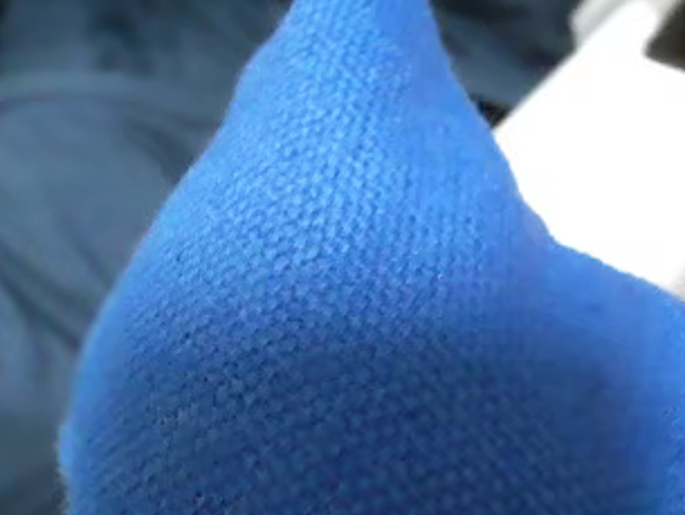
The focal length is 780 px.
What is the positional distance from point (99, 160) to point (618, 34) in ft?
0.77

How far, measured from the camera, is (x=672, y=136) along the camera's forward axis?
273 mm

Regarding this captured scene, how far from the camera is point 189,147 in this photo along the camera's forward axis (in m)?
0.37

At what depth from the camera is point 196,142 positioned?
37.5 cm

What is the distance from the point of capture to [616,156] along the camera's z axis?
0.28m

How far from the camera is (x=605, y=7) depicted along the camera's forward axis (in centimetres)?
54.0

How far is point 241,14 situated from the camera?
0.41 metres

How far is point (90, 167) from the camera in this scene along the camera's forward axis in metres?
0.36

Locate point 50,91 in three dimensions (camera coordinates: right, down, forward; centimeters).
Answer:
(-13.7, -7.9, 37.7)

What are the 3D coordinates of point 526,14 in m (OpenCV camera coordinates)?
(0.100, -0.133, 0.415)

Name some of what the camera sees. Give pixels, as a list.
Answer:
- bag (457, 457)

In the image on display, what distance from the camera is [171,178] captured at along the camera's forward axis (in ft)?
1.21
